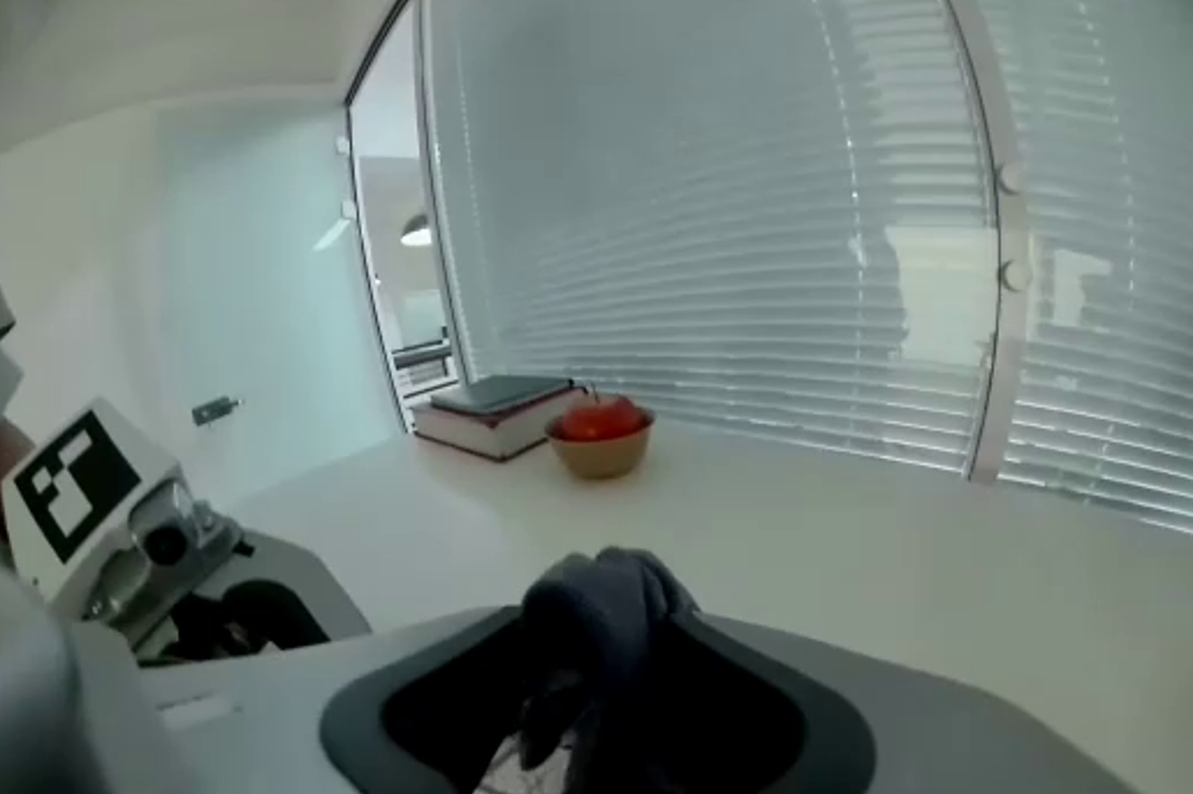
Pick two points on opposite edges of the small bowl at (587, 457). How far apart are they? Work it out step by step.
Physical size ≈ 9.1 cm
Edges: (553, 451), (648, 444)
Size in the image = √((648 - 553)² + (451 - 444)²) = 95 px
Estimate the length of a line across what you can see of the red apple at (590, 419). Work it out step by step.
Physical size ≈ 8.4 cm
Edges: (558, 423), (643, 413)
Size in the image = √((643 - 558)² + (423 - 413)²) = 86 px
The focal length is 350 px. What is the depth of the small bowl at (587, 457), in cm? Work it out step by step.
Distance from the camera = focal length × physical size / size in the image = 350 × 9.1 / 95 = 33.5 cm
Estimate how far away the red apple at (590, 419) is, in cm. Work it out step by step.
Distance from the camera = focal length × physical size / size in the image = 350 × 8.4 / 86 = 34.2 cm
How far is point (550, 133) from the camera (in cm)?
50.8
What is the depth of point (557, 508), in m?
0.31
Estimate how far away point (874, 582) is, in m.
0.18
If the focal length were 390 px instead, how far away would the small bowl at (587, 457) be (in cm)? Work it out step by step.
Distance from the camera = focal length × physical size / size in the image = 390 × 9.1 / 95 = 37.4 cm
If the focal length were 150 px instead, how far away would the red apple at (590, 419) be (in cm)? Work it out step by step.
Distance from the camera = focal length × physical size / size in the image = 150 × 8.4 / 86 = 14.7 cm
